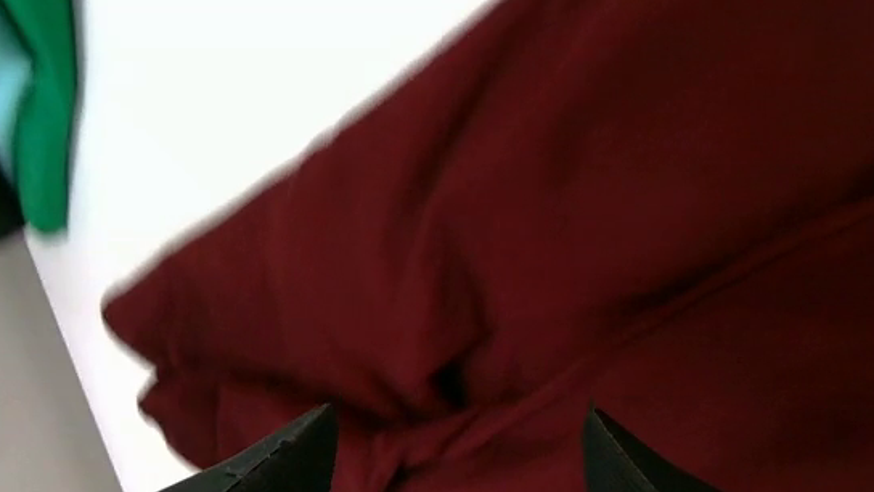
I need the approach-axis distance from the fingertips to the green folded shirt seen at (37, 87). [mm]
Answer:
Approx. 263 mm.
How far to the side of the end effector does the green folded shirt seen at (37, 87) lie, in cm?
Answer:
25.5 cm to the left.
